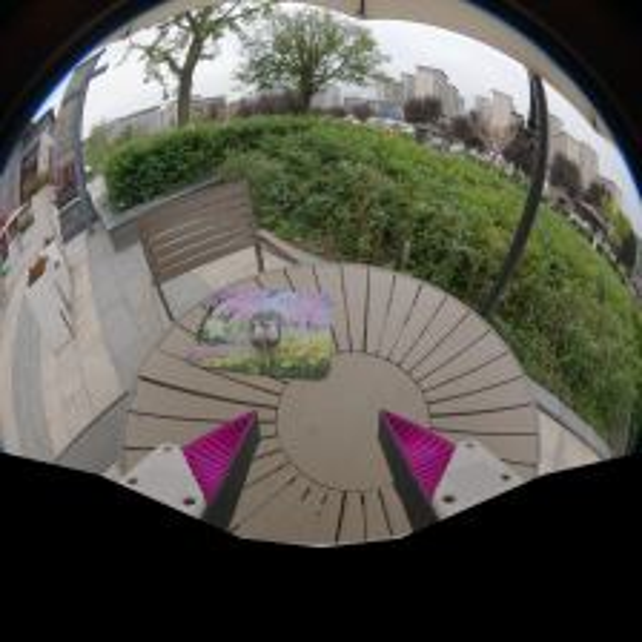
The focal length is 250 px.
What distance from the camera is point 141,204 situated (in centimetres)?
220.6

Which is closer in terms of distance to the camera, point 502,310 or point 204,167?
point 502,310

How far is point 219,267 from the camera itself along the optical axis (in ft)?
6.30

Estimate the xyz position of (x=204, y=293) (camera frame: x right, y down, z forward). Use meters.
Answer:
(-0.845, -0.191, 1.681)

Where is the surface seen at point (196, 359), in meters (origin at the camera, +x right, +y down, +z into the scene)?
(-0.233, 0.074, 0.424)

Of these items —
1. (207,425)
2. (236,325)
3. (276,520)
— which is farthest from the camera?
(236,325)

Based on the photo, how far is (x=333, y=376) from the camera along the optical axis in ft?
1.42

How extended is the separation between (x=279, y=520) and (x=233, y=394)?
8.71 inches

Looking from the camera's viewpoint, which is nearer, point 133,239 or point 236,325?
point 236,325

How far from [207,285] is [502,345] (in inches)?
72.69

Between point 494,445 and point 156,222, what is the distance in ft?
3.91

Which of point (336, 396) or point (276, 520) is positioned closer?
point (276, 520)

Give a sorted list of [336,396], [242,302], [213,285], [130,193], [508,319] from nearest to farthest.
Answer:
[336,396], [242,302], [508,319], [213,285], [130,193]

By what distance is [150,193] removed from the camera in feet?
7.54

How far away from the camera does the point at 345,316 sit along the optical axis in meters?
0.54

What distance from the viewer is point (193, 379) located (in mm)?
398

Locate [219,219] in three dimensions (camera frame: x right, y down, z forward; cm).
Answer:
(-41.6, -41.1, 90.5)

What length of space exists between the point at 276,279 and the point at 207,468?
0.55 metres

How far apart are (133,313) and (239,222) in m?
1.29

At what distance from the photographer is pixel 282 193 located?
7.181 ft

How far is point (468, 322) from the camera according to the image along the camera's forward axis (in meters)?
0.55

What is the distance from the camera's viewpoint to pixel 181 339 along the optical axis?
45.4 cm

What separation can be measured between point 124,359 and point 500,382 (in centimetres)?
187.8
